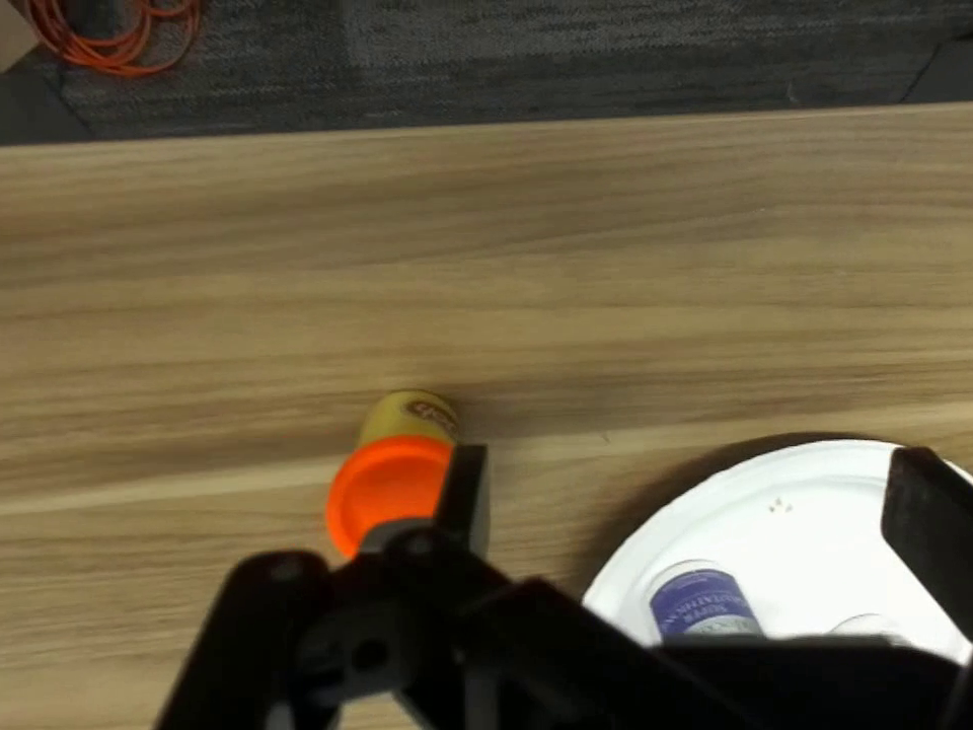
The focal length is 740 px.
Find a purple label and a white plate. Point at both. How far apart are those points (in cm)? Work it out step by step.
Purple label: pixel (696, 601), depth ≈ 30.5 cm
White plate: pixel (777, 518), depth ≈ 32.6 cm
Gap across the image ≈ 5.0 cm
Depth gap = 32.6 − 30.5 = 2.1 cm
Total distance = √(gap across the image² + depth gap²) = √(5.0² + 2.1²) = 5.4 cm
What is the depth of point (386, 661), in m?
0.12
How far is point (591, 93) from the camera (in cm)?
127.3
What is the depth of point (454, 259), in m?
0.26
